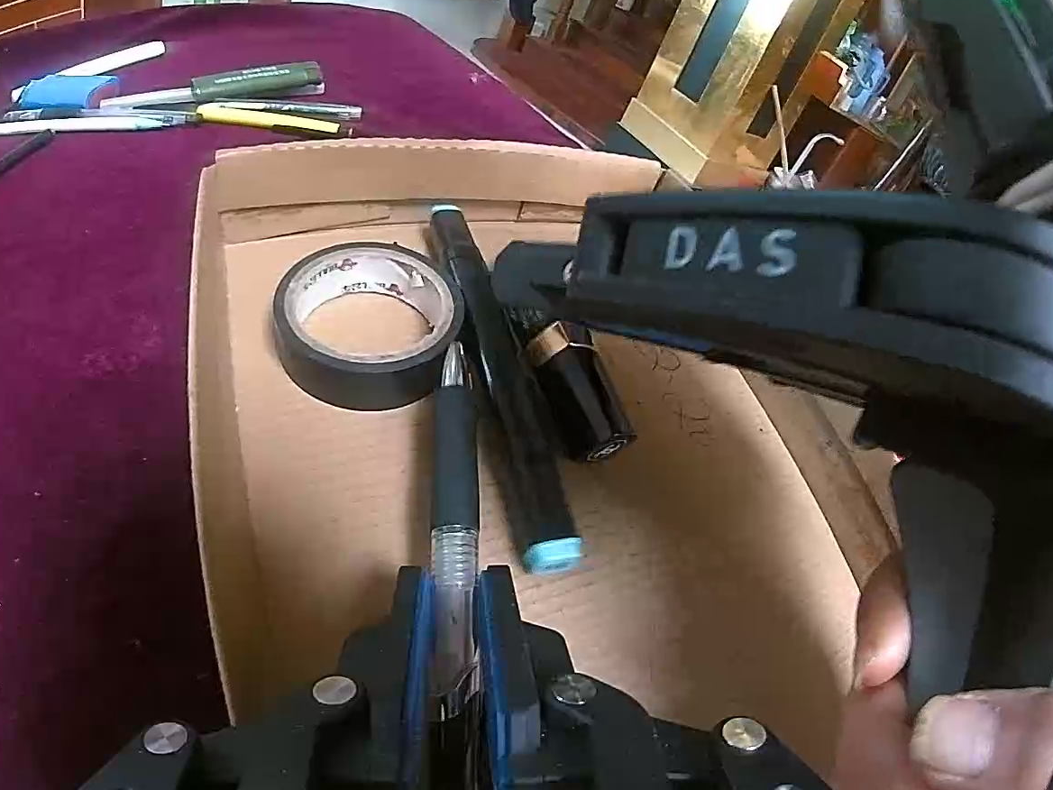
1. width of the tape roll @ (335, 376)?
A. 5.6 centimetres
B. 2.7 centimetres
A.
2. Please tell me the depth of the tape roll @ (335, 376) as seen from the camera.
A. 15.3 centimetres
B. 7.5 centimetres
A.
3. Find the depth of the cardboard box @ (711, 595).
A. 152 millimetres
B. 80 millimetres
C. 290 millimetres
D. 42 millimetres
A.
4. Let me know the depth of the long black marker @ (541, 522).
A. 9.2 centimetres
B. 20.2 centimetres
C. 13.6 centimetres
C.
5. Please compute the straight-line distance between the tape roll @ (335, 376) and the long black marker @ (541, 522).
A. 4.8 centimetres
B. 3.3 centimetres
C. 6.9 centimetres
C.
